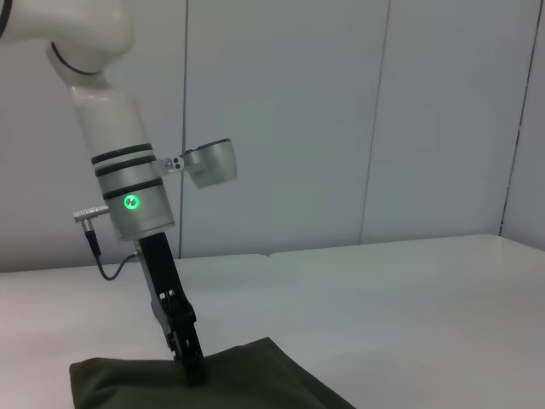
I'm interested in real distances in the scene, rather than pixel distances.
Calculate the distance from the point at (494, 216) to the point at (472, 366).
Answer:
About 70.6 cm apart.
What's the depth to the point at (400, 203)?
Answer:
110.9 cm or so.
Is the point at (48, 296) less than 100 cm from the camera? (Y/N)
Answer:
Y
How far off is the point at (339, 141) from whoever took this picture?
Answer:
The depth is 100.6 cm.
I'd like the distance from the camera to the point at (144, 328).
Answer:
Around 64.1 cm.
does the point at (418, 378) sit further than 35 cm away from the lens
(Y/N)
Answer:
Y
